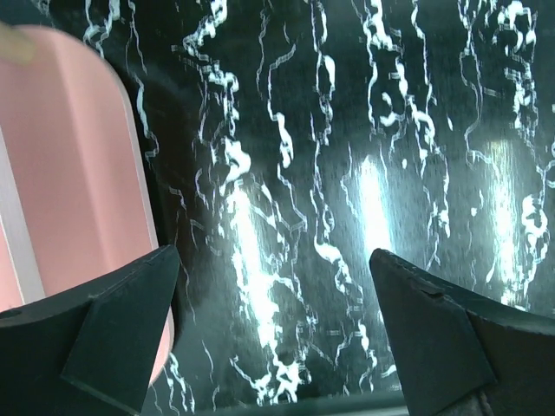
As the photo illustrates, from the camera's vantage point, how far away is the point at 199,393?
402 millimetres

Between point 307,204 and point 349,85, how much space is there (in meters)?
0.129

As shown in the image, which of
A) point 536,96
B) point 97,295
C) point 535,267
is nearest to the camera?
point 97,295

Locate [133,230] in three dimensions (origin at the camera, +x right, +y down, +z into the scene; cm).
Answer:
(-15.1, 2.0, 35.1)

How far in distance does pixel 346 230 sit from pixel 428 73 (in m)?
0.179

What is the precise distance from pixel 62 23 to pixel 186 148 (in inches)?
6.95

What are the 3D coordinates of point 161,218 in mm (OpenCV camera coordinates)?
(-128, 8, 369)

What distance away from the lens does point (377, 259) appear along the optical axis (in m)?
0.145

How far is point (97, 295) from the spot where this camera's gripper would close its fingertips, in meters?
0.077

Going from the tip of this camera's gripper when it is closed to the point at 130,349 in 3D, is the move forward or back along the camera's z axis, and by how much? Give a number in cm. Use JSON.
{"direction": "back", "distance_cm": 4.7}

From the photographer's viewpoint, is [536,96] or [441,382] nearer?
[441,382]

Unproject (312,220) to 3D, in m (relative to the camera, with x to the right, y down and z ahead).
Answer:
(0.036, 0.010, 0.363)

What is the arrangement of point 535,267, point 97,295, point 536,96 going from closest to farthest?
point 97,295 < point 536,96 < point 535,267

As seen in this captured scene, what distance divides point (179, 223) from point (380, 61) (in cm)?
26.7

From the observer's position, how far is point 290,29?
1.094 feet

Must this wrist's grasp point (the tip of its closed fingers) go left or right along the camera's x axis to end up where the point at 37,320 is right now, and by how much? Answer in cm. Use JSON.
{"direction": "left", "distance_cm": 4.6}

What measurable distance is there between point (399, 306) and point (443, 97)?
0.293 m

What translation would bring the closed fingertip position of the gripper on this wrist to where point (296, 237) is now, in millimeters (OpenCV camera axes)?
(21, 9, 217)

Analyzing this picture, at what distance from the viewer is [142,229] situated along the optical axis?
1.156 feet

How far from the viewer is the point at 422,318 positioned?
98 millimetres

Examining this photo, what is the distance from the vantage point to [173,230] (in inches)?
14.60

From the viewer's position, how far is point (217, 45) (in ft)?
1.111

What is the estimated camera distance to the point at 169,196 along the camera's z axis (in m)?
0.365

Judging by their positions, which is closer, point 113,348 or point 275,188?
point 113,348

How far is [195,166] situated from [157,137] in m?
0.050

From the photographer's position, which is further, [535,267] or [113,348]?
[535,267]

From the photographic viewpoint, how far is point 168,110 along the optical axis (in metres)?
0.351
